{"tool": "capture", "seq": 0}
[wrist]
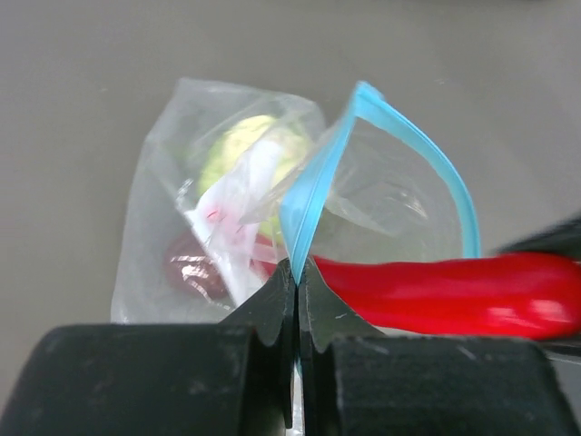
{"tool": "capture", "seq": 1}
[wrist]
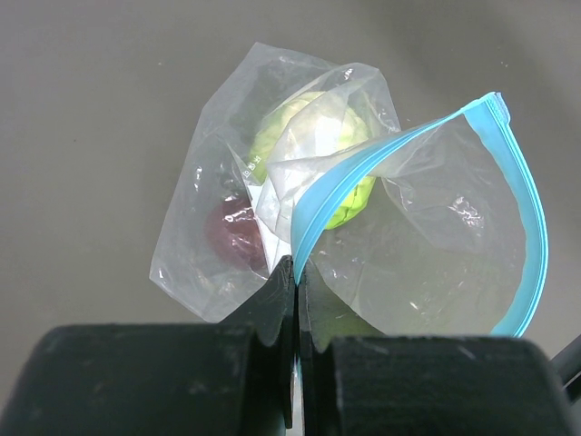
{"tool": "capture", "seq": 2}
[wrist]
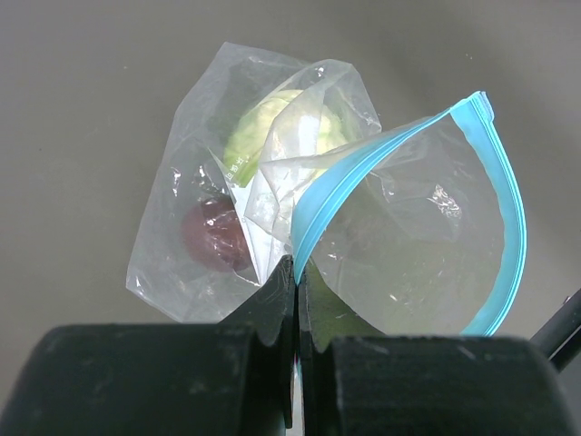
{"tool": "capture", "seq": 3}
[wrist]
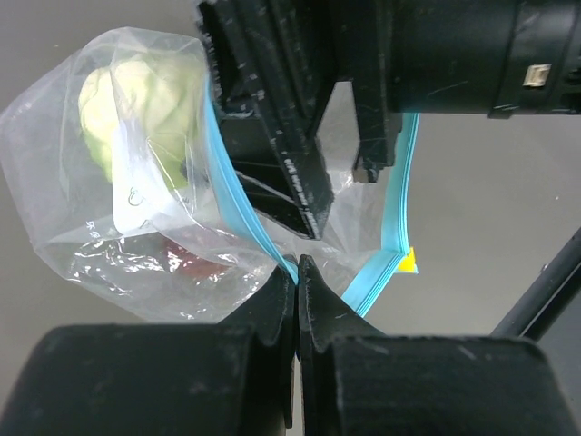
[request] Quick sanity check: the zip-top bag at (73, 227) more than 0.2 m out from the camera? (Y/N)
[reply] Y
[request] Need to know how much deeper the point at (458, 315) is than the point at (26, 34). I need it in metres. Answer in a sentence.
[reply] That's about 0.055 m.
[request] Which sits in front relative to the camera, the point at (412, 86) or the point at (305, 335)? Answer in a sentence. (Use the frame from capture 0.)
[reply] It looks like the point at (305, 335) is nearer.
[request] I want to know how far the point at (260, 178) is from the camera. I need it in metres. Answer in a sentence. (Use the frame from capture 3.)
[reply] I'd estimate 0.143 m.
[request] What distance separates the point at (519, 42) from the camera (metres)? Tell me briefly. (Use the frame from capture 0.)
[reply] Estimated at 0.374 m.
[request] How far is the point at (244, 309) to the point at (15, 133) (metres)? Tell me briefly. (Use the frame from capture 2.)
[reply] roughly 0.322 m
